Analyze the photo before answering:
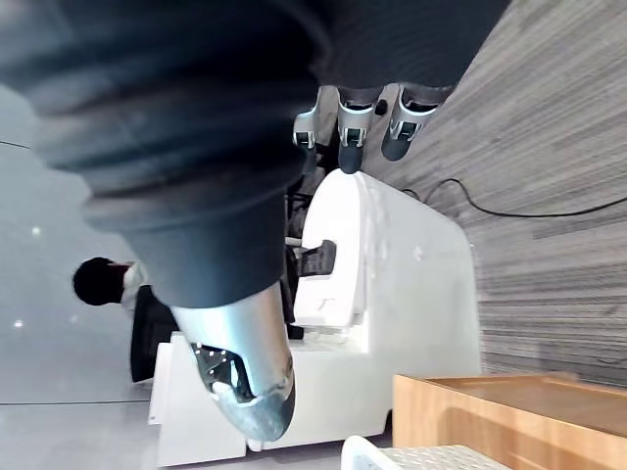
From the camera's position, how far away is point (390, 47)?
7.1 cm

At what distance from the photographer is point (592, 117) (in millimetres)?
613

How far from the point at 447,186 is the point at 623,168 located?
16.91 inches

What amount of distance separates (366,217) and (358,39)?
638mm

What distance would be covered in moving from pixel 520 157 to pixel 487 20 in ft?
2.832

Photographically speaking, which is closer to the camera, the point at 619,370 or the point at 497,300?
the point at 619,370

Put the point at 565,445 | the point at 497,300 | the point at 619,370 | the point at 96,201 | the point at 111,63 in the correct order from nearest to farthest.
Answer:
the point at 111,63 < the point at 96,201 < the point at 565,445 < the point at 619,370 < the point at 497,300

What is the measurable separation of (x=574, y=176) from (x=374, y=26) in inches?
31.78

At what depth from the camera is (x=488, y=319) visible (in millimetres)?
773

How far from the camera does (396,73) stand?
3.21 inches

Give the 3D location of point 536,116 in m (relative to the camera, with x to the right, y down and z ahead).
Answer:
(0.564, -0.318, 0.724)

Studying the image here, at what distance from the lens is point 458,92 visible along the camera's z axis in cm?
95.5

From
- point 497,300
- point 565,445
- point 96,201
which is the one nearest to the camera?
point 96,201

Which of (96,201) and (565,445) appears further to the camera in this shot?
(565,445)

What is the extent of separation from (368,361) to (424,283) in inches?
9.82

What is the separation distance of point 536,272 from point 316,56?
820mm

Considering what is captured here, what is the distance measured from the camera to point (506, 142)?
786 mm

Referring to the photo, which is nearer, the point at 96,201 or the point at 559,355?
the point at 96,201

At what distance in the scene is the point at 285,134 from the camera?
6.5 cm

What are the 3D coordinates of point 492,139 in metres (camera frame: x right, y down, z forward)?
(0.519, -0.296, 0.827)

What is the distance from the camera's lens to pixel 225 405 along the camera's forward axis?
11.3cm

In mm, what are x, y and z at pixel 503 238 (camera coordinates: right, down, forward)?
(506, -18, 762)

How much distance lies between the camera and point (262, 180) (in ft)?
0.213
